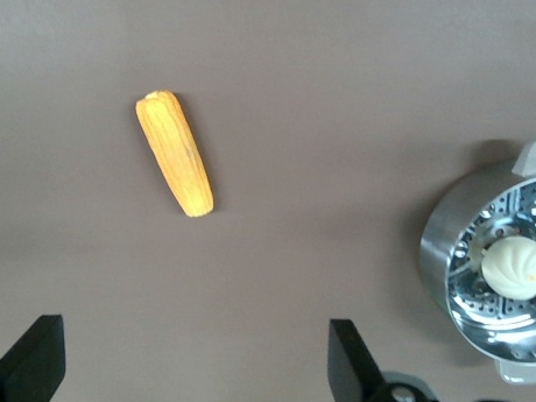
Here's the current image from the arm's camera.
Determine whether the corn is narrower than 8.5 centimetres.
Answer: Yep.
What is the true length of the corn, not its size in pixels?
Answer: 15.4 centimetres.
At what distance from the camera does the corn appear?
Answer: 50.7 centimetres.
